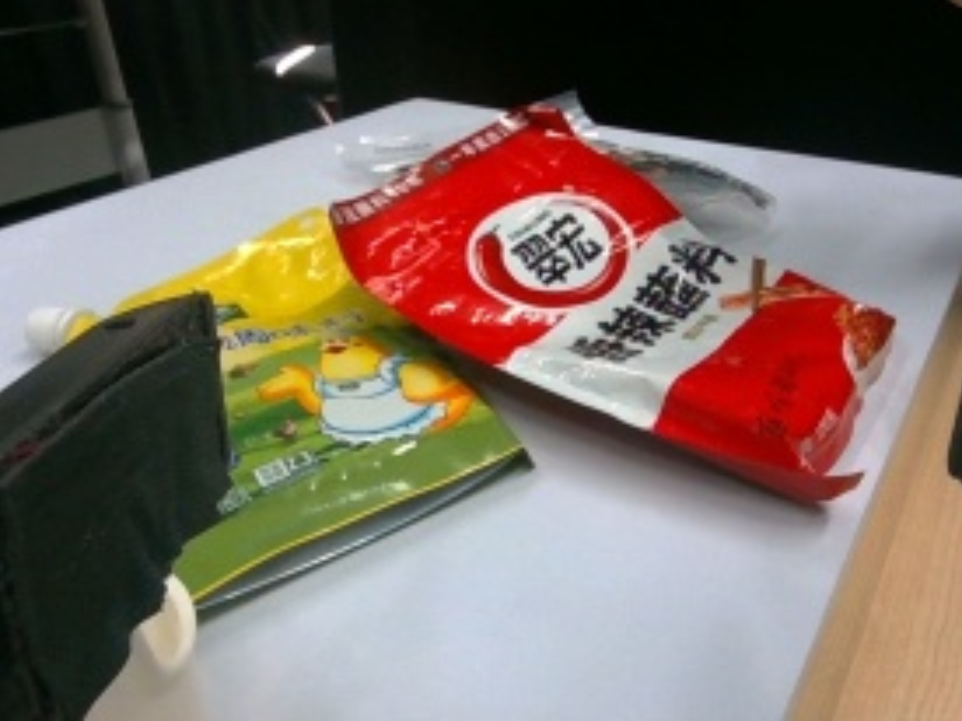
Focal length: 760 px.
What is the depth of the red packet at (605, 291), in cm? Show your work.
Physical size: about 20.6 cm
Opposite edges: (411, 172), (846, 439)
Size in the image = sqrt((846 - 411)^2 + (439 - 172)^2) = 510 px
Distance from the camera = focal length * physical size / size in the image = 760 * 20.6 / 510 = 30.7 cm
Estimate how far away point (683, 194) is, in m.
0.402
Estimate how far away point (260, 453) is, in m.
0.237
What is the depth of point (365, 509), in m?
0.222
